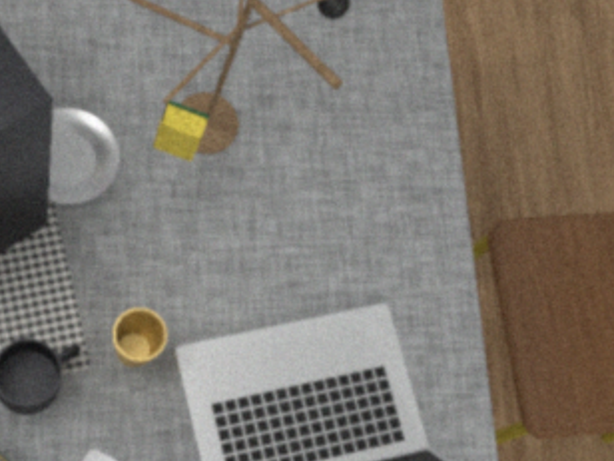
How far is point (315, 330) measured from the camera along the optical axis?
168.5cm

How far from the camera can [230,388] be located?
1.629 metres

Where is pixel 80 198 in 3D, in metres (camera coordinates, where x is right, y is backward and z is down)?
(-0.329, -1.655, -0.046)

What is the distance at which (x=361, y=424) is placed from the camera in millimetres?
1657

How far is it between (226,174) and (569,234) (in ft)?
2.952

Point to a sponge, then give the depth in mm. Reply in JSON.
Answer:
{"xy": [180, 130], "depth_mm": 1440}

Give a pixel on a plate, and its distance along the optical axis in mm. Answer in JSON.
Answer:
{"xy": [80, 156], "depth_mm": 1690}

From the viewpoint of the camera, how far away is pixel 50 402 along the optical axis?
154.9 cm

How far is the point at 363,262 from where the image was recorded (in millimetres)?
1748

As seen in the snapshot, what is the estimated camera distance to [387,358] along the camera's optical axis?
1.697 meters

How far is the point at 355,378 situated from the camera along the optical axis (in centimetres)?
167.5

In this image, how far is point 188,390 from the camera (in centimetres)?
161.5

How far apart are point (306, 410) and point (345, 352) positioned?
106 millimetres

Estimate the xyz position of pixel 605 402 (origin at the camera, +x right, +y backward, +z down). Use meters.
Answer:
(0.574, -2.260, 0.331)
